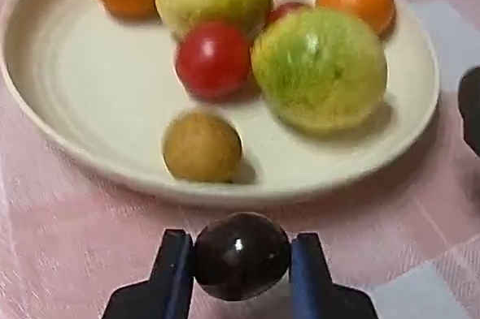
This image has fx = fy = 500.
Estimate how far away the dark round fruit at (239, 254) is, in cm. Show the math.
Real span ≈ 2.2 cm
Edges: (226, 218), (255, 297)
Span in the image = √((255 − 226)² + (297 − 218)²) = 84 px
Depth = focal length × real span / span in the image = 500 × 2.2 / 84 = 13.1 cm
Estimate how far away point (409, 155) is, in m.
0.209
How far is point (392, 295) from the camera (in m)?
0.160
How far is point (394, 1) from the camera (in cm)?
25.0
